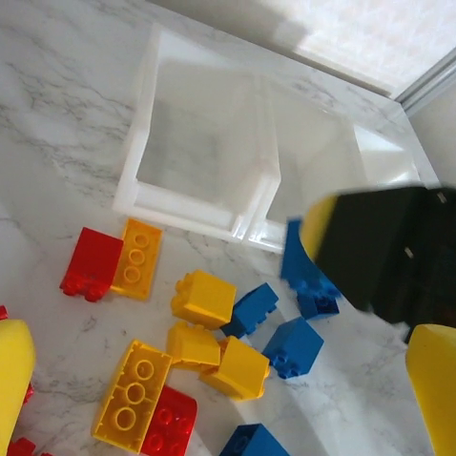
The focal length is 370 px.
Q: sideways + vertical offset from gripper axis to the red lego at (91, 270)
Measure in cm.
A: 9.0 cm left and 8.1 cm down.
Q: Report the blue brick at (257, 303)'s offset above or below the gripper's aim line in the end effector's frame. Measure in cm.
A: 14.0 cm down.
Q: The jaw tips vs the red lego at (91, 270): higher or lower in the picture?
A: Lower.
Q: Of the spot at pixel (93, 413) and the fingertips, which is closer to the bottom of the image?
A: The spot at pixel (93, 413).
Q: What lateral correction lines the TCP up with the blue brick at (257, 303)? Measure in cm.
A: 3.0 cm right.
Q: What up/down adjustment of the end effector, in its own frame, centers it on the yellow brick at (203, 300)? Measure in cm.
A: 12.2 cm down.
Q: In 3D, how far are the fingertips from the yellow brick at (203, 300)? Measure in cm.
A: ~19.8 cm.
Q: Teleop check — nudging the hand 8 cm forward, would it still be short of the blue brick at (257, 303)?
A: Yes.
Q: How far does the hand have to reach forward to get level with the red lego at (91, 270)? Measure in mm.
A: ~139 mm.
